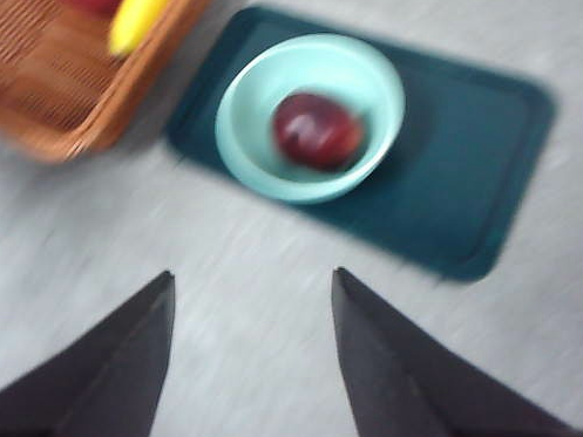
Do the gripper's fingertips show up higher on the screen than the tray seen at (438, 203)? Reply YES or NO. NO
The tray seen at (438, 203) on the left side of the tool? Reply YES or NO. NO
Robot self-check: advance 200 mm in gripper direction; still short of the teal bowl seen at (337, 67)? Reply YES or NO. YES
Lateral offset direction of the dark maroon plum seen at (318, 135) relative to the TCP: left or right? right
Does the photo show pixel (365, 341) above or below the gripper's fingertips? below
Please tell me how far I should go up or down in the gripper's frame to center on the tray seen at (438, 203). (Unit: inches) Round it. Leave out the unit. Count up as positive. -3
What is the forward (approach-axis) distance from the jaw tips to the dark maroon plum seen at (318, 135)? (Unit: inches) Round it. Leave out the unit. 9
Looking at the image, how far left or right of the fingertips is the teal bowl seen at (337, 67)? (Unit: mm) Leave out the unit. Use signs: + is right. 63
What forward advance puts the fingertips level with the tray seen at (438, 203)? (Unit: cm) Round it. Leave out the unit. 22
